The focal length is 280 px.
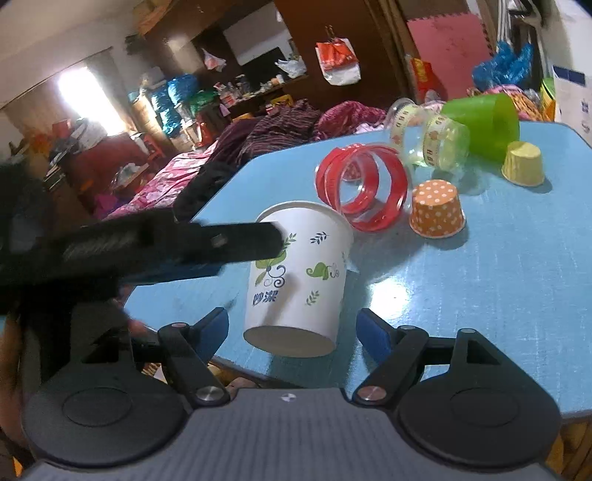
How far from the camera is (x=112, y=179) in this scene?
8.032ft

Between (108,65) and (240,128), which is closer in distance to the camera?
(240,128)

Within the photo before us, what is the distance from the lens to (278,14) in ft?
6.34

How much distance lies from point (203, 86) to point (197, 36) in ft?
2.16

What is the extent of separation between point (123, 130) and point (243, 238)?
3.65 m

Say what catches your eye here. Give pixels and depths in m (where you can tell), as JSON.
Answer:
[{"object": "orange dotted cupcake cup", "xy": [437, 214], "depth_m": 0.183}, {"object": "blue table", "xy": [499, 281], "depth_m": 0.142}, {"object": "clear jar", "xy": [429, 142]}]

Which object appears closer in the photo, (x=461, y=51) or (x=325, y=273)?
(x=325, y=273)

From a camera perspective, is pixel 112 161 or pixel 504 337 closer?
pixel 504 337

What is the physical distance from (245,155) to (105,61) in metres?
3.41

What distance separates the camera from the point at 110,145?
241.4 cm

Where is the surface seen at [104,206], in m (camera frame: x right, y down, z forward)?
(-1.892, -0.424, 2.283)

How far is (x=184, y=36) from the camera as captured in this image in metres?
2.31

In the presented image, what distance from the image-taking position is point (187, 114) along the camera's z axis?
2705 mm

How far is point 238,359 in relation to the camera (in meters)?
0.18

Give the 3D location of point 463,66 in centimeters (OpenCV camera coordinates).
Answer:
(152.3, -163.6, 171.2)

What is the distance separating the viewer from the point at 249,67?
2.65m

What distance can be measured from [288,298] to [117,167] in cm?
319.3

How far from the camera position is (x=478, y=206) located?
19.6cm
